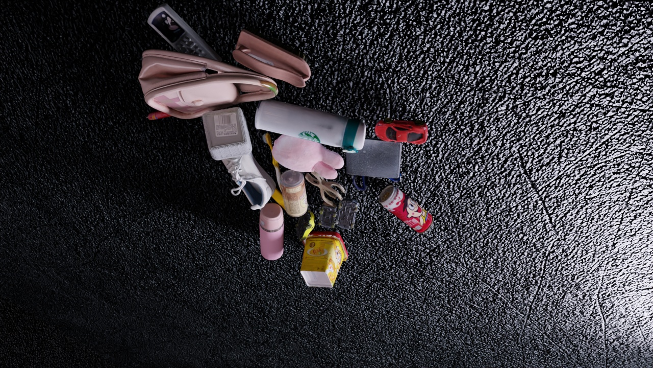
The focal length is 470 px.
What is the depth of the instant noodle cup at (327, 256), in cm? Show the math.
Opposite edges: (325, 231), (325, 287)
Physical size across the line of sight ≈ 15.2 cm
Size in the image = 287 − 231 = 56 px
Distance = focal length × physical size / size in the image = 470 × 15.2 / 56 = 127.6 cm
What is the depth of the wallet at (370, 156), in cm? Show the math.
Opposite edges: (345, 158), (400, 158)
Physical size across the line of sight ≈ 12.0 cm
Size in the image = 400 − 345 = 55 px
Distance = focal length × physical size / size in the image = 470 × 12.0 / 55 = 102.5 cm
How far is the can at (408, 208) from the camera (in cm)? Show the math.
Opposite edges: (381, 190), (429, 226)
Physical size across the line of sight ≈ 14.0 cm
Size in the image = √((429 − 381)² + (226 − 190)²) = 60 px
Distance = focal length × physical size / size in the image = 470 × 14.0 / 60 = 109.7 cm
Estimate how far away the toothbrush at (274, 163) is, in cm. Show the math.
Opposite edges: (265, 133), (280, 186)
Physical size across the line of sight ≈ 13.2 cm
Size in the image = √((280 − 265)² + (186 − 133)²) = 55 px
Distance = focal length × physical size / size in the image = 470 × 13.2 / 55 = 112.8 cm
